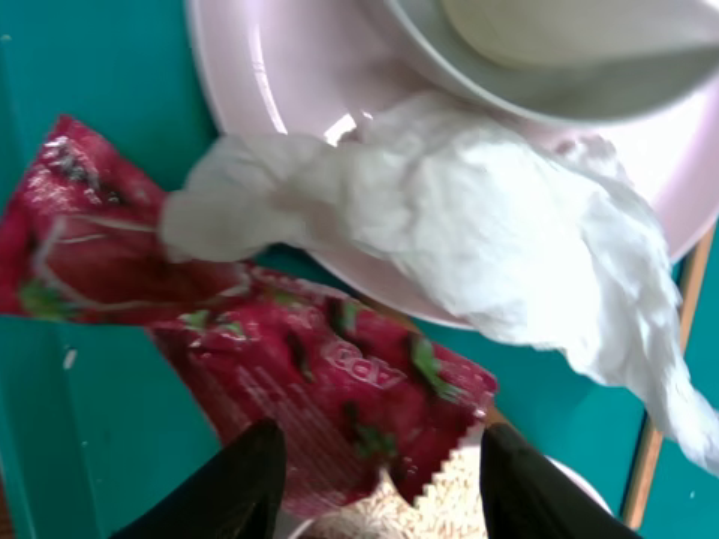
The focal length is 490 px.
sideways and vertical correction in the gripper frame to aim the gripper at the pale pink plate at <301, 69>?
Shift 2.4 cm left and 6.3 cm up.
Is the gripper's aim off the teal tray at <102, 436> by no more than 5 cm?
no
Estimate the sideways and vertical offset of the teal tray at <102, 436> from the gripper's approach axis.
It's 8.9 cm left and 4.3 cm down in the gripper's frame.
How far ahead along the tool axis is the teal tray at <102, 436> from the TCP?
4.4 cm.
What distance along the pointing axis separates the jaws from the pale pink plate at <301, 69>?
8.2 cm in the pointing direction.
